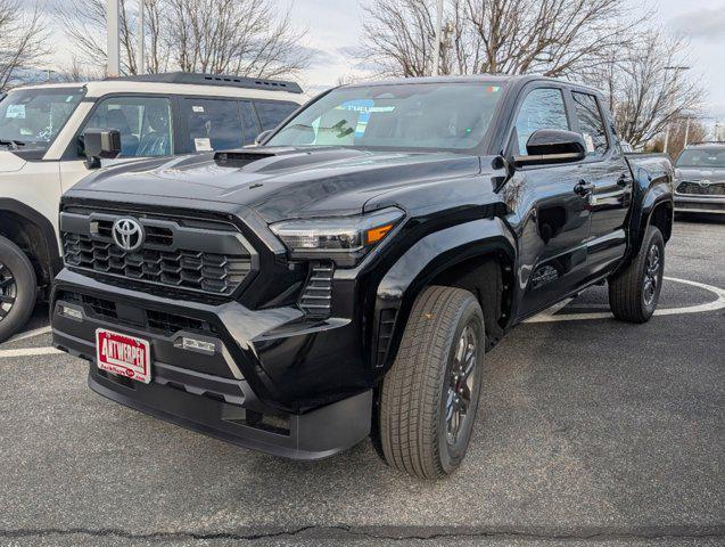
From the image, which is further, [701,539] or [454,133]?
[454,133]

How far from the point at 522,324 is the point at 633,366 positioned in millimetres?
1144

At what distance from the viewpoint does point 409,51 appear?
82.2 feet

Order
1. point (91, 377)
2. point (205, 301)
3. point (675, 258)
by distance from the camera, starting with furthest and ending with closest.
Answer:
point (675, 258) → point (91, 377) → point (205, 301)

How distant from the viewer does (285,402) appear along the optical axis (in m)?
2.34

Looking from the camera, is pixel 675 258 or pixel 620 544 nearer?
pixel 620 544

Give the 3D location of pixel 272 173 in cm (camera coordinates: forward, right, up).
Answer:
(270, -36, 39)

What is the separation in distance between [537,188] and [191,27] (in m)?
20.9

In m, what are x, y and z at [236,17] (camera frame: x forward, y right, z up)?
(22.48, -4.16, 8.42)

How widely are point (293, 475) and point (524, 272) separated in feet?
4.80

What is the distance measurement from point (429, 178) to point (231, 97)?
3970 mm

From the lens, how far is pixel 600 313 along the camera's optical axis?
5.87 m

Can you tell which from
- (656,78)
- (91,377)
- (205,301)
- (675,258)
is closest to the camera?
(205,301)

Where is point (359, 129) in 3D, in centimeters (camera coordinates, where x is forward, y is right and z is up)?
(389, -2, 82)

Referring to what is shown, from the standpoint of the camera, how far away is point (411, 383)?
8.59 feet

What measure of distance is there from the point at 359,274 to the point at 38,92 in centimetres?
444

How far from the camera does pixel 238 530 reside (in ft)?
8.33

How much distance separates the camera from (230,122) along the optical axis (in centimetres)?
630

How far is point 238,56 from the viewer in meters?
23.1

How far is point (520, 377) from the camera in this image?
166 inches

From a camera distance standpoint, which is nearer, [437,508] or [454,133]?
[437,508]

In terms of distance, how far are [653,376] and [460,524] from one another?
7.36ft

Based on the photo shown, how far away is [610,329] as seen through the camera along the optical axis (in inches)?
212
